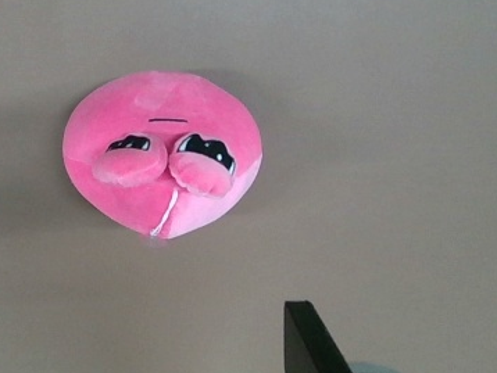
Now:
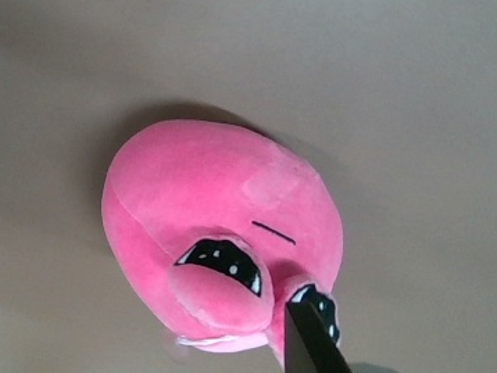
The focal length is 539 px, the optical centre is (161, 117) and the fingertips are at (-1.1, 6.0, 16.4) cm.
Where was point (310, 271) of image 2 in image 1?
[205, 133]
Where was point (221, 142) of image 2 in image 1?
[115, 85]
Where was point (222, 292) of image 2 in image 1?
[118, 157]
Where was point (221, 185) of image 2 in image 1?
[118, 108]
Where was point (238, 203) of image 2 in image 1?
[134, 113]
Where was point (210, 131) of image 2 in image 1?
[108, 84]
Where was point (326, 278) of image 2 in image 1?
[229, 139]
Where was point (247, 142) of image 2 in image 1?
[134, 77]
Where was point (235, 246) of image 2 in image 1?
[134, 136]
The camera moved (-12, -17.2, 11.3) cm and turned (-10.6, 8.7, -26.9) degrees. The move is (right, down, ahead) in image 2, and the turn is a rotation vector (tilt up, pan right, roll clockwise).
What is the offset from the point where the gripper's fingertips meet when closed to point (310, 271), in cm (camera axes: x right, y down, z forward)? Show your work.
In image 1: (205, 133)
Lens distortion: small
With the camera's turn undone = (205, 133) rotated by (10.6, -8.7, 26.9) degrees = (137, 35)
Shift in y = 35 − 271 = -236 px
Pixels from centre = 35 − 117 = -82 px
Depth = (focal length × move down − pixels from centre × move ahead) ÷ shift = (539 × (-17.2) − (-82) × 11.3) ÷ (-236) = (-9270.8 − (-926.6)) ÷ (-236) = -8344.2 ÷ (-236) = 35.4 cm
Right of the camera = (x − centre x) × depth ÷ focal length = (310 − 161) × 35.4 ÷ 539 = 9.8 cm
Down from the camera = (y − centre y) × depth ÷ focal length = (271 − 117) × 35.4 ÷ 539 = 10.1 cm
Offset = (right, down, depth) − fingertips = (9.8, 10.1, 35.4) − (-1.1, 6.0, 16.4) = (10.9, 4.1, 19.0) cm
Between the fingers? no
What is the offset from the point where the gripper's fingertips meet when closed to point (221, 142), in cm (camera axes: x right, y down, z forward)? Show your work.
In image 1: (115, 85)
Lens distortion: small
With the camera's turn undone = (115, 85) rotated by (10.6, -8.7, 26.9) degrees = (76, -54)
Shift in y = -54 − 142 = -196 px
Pixels from centre = -54 − 117 = -171 px
Depth = (focal length × move down − pixels from centre × move ahead) ÷ shift = (539 × (-17.2) − (-171) × 11.3) ÷ (-196) = (-9270.8 − (-1932.3)) ÷ (-196) = -7338.5 ÷ (-196) = 37.4 cm
Right of the camera = (x − centre x) × depth ÷ focal length = (221 − 161) × 37.4 ÷ 539 = 4.2 cm
Down from the camera = (y − centre y) × depth ÷ focal length = (142 − 117) × 37.4 ÷ 539 = 1.7 cm
Offset = (right, down, depth) − fingertips = (4.2, 1.7, 37.4) − (-1.1, 6.0, 16.4) = (5.3, -4.3, 21.0) cm
Between the fingers? no
